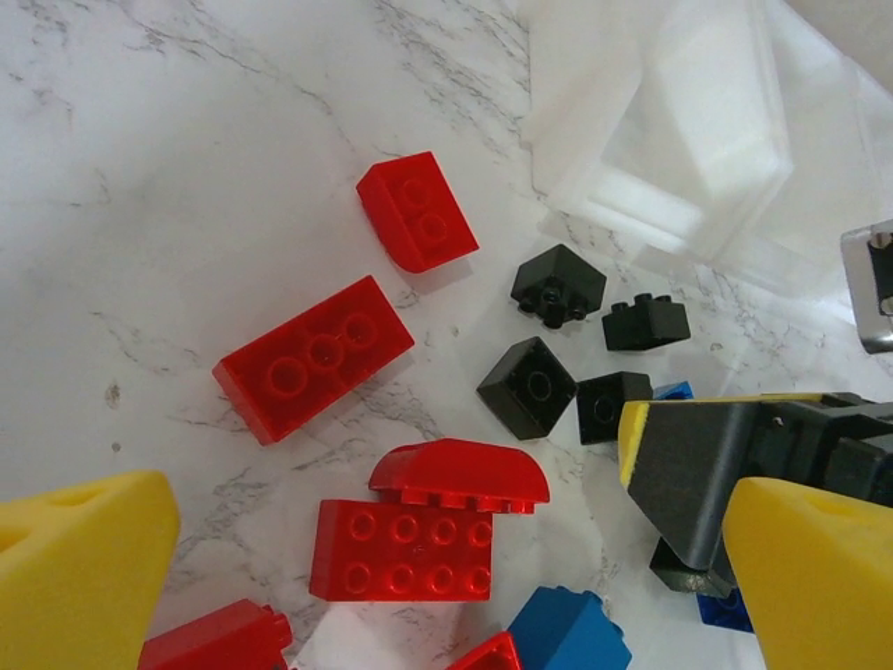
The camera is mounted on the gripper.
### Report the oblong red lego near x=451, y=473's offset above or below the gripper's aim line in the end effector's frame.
It's 65 mm down in the gripper's frame.

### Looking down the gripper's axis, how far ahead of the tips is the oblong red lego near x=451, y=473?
75 mm ahead.

